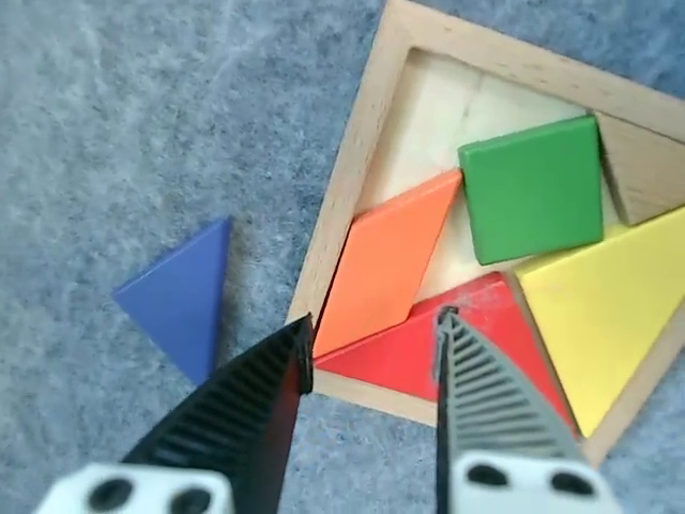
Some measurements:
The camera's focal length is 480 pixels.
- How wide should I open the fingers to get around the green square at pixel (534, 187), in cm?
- About 3.6 cm.
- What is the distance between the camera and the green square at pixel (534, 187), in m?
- About 0.133 m.
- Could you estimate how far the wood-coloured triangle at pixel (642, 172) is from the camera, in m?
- About 0.132 m.
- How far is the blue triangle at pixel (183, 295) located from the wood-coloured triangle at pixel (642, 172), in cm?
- About 13.7 cm.
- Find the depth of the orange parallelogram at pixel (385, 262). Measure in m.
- About 0.144 m.
